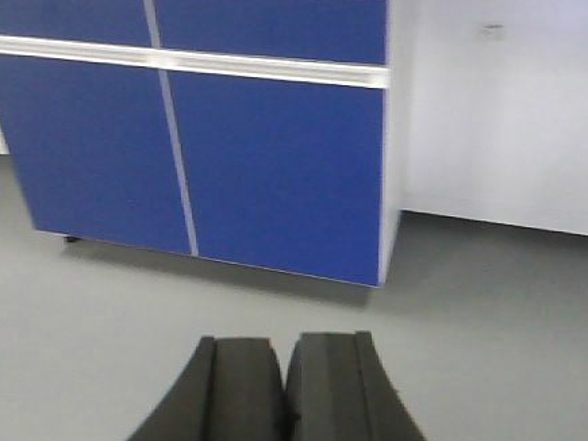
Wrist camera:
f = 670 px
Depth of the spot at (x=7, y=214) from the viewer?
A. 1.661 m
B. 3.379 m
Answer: A. 1.661 m
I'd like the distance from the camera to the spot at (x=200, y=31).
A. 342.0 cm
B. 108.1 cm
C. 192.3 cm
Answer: B. 108.1 cm
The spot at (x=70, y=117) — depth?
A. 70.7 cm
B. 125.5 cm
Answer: B. 125.5 cm
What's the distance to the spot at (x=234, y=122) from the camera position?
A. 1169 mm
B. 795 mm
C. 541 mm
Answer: A. 1169 mm
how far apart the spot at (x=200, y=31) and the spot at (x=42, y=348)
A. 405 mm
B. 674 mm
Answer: B. 674 mm
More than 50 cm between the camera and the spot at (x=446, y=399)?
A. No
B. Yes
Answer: B. Yes
